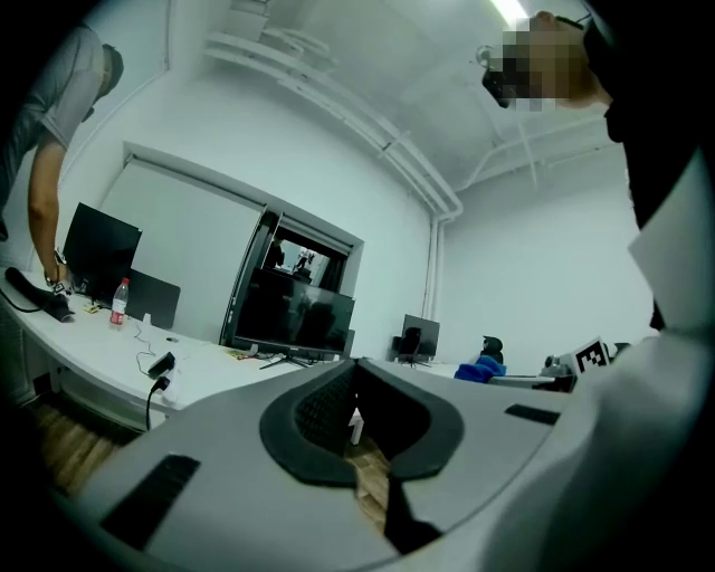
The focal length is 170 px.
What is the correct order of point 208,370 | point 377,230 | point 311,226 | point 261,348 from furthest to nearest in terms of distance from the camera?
point 377,230
point 311,226
point 261,348
point 208,370

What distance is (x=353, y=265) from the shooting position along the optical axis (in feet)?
4.918

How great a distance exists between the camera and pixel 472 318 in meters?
1.734

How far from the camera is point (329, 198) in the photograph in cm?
129.8

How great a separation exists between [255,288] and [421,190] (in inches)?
85.97

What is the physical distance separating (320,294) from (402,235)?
1301 mm

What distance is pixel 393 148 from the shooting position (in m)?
1.437

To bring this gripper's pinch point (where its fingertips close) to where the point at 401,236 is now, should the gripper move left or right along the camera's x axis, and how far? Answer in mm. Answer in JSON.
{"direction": "right", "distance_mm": 504}

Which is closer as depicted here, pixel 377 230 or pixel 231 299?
pixel 231 299

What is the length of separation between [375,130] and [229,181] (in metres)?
1.633

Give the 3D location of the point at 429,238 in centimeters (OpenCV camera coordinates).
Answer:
(102.5, -57.6, 218.9)

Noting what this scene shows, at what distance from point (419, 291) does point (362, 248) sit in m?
0.939

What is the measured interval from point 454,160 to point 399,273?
1.953 m

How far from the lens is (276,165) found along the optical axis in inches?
41.26

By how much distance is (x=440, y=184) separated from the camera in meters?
1.727

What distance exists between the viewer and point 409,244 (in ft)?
6.176

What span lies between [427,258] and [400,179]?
1087mm

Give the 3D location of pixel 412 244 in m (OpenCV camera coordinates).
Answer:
(0.683, -0.430, 1.932)

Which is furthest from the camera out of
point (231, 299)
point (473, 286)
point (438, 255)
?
point (438, 255)

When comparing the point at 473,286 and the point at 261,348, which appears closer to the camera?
the point at 261,348

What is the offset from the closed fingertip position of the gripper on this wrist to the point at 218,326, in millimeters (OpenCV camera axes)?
(-903, 253, 788)

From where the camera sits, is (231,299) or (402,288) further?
(402,288)

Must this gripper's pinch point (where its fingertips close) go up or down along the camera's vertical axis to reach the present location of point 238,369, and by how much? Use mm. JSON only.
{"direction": "down", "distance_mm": 317}

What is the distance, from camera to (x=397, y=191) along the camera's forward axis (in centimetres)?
186.8

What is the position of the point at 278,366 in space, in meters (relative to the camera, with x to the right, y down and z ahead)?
(-0.380, 0.431, 0.734)

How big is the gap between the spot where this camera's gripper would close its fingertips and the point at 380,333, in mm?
1471

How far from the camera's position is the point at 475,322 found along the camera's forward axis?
1695 mm
